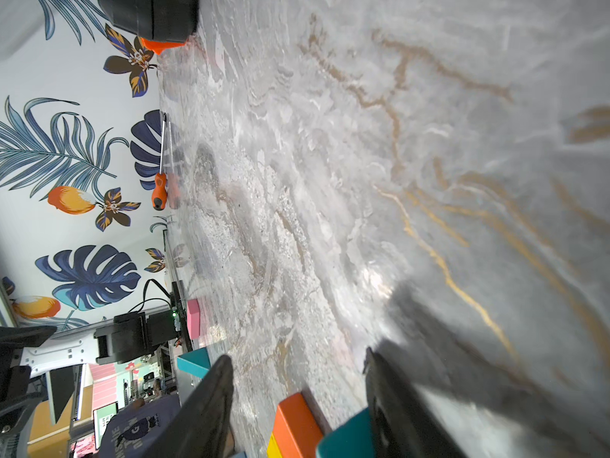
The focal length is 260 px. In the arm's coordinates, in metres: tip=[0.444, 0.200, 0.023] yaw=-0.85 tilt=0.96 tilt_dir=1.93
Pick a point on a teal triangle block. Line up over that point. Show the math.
Teal triangle block: at (347, 438)
Where the gripper would land: (341, 349)
Error right in the image ~ 0.020 m
Error up in the image ~ -0.012 m
Image right, in the arm's axes = (cos(yaw), sin(yaw)) = (cos(-0.85), sin(-0.85)) = (0.660, -0.751)
Image up, in the arm's axes = (-sin(yaw), cos(yaw)) = (0.751, 0.660)
Move = error right * image right + error up * image up = 0.020 * (0.660, -0.751) + (-0.012) * (0.751, 0.660) = (0.004, -0.023) m
Target = tip + move = (0.444, 0.200) + (0.004, -0.023) = (0.448, 0.177) m
Length of the move = sqrt(0.004**2 + (-0.023)**2) = 0.023 m
Lined up to begin with (within 0.02 m)? 0.023 >= 0.02, so no
